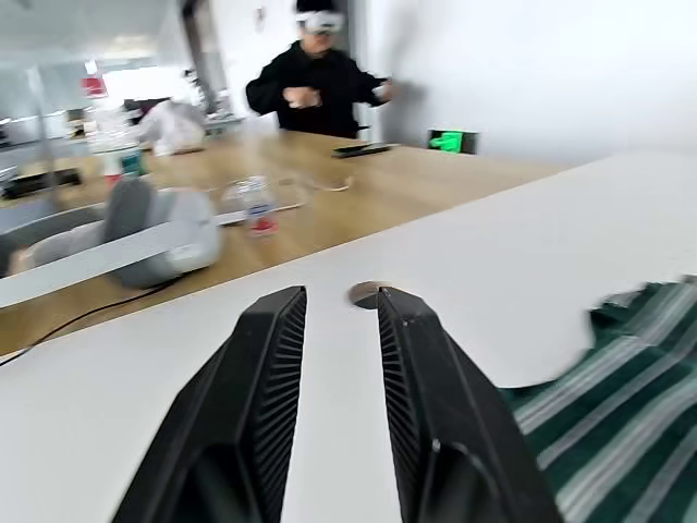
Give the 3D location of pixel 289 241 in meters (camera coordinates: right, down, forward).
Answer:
(-0.082, -0.052, 0.443)

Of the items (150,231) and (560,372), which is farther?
(150,231)

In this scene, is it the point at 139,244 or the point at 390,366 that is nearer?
the point at 390,366

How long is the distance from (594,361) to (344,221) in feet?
1.145

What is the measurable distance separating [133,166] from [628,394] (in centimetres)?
66.3

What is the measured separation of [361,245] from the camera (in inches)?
16.01

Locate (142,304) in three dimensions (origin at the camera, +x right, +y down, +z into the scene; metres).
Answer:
(-0.209, 0.025, 0.333)

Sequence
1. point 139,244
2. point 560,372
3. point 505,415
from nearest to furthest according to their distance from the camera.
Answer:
point 505,415 → point 560,372 → point 139,244

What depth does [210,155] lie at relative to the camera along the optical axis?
3.491 ft

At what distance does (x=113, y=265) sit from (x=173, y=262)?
1.97 inches

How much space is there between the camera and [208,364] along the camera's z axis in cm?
6.4

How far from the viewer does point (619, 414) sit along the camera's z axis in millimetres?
182

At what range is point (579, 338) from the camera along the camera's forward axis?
240 mm

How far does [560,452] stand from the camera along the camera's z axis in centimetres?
16.8

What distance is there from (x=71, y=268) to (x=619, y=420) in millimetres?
411

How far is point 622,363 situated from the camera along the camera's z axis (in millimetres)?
211

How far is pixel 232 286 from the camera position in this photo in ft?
1.146

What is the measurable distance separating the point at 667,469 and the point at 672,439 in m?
0.020

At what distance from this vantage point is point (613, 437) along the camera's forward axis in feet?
0.563

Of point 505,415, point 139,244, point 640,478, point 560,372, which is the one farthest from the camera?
point 139,244

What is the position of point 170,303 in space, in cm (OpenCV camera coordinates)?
(-17.8, 2.4, 32.8)

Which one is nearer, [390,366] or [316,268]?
[390,366]

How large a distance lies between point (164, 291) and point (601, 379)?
0.384m
